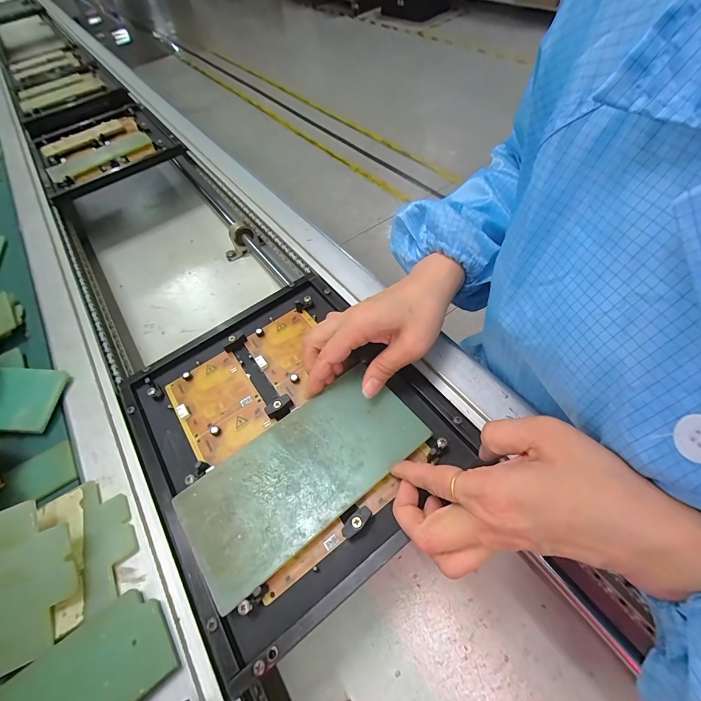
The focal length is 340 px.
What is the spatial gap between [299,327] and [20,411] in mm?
266

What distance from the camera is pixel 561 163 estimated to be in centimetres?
18.6

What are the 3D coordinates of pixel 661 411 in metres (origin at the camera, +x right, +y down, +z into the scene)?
(0.145, 0.029, 0.159)

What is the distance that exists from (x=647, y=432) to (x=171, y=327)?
545 mm

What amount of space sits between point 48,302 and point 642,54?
56.0 centimetres

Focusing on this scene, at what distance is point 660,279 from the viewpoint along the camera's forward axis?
158 mm

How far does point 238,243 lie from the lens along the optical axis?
575mm

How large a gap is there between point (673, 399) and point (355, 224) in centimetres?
149.3

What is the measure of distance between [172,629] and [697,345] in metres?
0.331

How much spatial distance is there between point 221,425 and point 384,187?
5.313ft

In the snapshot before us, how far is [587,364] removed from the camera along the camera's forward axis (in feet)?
0.608

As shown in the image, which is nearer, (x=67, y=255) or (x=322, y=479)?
(x=322, y=479)

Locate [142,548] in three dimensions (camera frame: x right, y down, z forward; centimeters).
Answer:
(-15.3, 14.5, 24.9)

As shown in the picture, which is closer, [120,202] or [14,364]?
[14,364]

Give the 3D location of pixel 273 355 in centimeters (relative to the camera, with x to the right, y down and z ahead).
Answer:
(-7.7, 0.5, 34.3)

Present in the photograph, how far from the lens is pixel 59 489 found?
11.14 inches

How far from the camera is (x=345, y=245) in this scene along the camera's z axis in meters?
1.465

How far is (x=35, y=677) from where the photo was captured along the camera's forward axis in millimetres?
200

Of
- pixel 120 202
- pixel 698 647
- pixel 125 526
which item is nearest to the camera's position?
pixel 698 647

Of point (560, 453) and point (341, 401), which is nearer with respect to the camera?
point (560, 453)

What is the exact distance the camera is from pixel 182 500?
0.259 meters

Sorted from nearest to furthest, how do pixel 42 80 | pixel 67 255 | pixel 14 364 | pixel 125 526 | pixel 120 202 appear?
pixel 125 526 < pixel 14 364 < pixel 67 255 < pixel 120 202 < pixel 42 80

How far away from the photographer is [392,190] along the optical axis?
5.282ft
